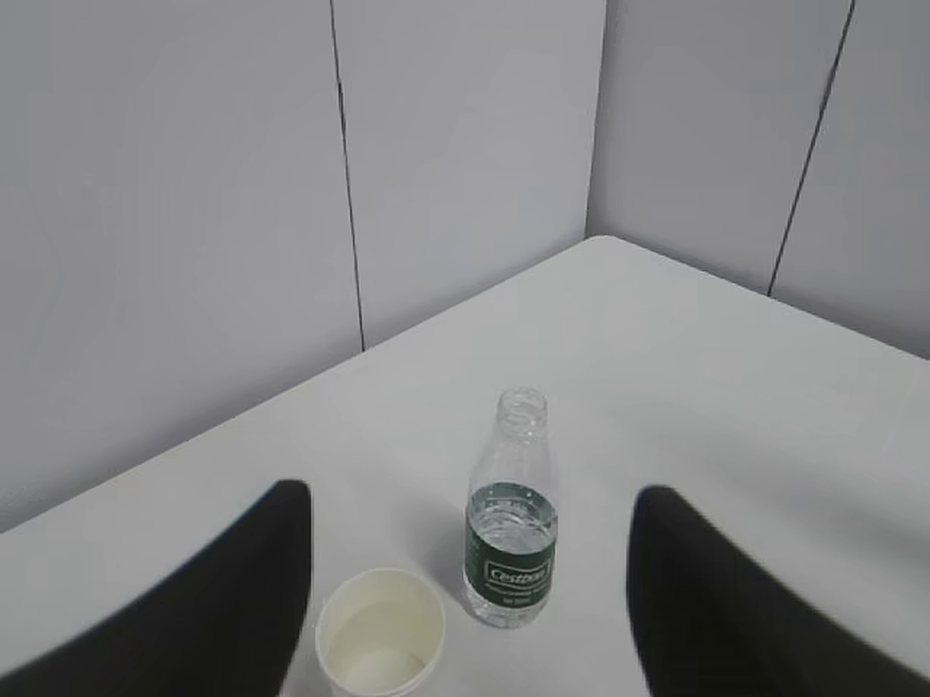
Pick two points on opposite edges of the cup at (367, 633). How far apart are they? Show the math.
True span: about 6.9 cm
Opposite edges: (316, 633), (443, 633)
Span in the image = 443 - 316 = 127 px
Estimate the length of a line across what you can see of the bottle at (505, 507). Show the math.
True span: about 5.7 cm
Opposite edges: (467, 505), (555, 510)
Span in the image = sqrt((555 - 467)^2 + (510 - 505)^2) = 88 px
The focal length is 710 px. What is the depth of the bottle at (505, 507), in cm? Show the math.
Depth = focal length * true span / span in the image = 710 * 5.7 / 88 = 46.0 cm
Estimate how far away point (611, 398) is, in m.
0.701
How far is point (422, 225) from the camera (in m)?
0.785
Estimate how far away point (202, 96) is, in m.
0.551
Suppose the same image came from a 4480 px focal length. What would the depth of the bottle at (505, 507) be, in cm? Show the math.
Depth = focal length * true span / span in the image = 4480 * 5.7 / 88 = 290.2 cm
